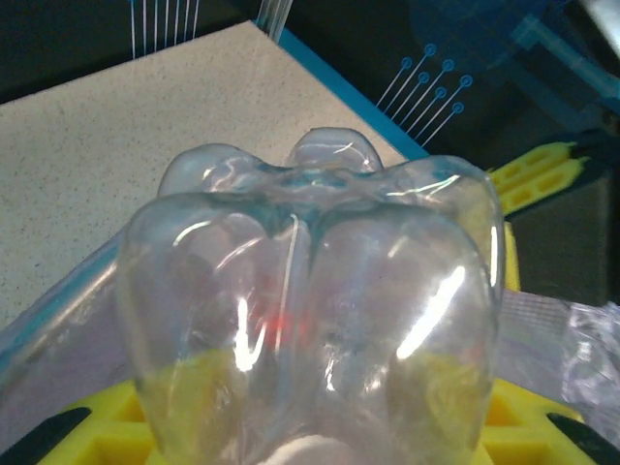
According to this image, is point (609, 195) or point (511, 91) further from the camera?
point (511, 91)

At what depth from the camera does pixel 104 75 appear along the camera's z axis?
0.484 meters

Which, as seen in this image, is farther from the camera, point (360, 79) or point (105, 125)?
point (360, 79)

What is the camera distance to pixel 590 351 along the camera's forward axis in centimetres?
17.8

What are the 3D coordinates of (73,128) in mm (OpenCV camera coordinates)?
(-274, -120, 432)

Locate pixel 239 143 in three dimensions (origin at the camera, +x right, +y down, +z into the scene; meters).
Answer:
(-0.096, -0.120, 0.513)

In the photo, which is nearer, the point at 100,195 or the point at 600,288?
the point at 600,288

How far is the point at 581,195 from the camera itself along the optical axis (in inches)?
5.35

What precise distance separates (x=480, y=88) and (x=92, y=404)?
628mm

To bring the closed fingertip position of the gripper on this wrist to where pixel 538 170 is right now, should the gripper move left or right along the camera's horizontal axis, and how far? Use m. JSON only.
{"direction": "right", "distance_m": 0.098}

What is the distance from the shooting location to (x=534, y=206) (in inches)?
5.70

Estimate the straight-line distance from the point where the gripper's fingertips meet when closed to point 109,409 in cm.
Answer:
4.6

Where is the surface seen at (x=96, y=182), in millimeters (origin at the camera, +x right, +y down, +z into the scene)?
(-235, -54, 412)

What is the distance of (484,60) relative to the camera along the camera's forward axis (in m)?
0.539

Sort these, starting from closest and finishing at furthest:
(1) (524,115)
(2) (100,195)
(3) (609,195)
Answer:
(3) (609,195), (2) (100,195), (1) (524,115)

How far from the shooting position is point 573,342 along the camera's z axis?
0.595 feet

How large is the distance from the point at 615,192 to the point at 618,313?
2.76 inches

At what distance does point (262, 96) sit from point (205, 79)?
8.5cm

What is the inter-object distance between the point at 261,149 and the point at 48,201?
0.258 m

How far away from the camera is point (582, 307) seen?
17.6 centimetres

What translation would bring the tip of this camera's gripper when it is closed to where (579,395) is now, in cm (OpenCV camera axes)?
(12.9, 4.5, 8.6)

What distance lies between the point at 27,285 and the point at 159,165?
186mm

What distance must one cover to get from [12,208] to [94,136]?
12.1 cm

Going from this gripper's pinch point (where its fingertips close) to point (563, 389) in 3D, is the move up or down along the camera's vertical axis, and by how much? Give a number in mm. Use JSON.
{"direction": "down", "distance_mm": 43}

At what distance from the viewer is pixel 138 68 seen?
1.672 ft

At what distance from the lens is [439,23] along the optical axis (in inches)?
21.54

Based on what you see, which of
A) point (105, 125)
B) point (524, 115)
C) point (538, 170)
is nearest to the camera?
point (538, 170)
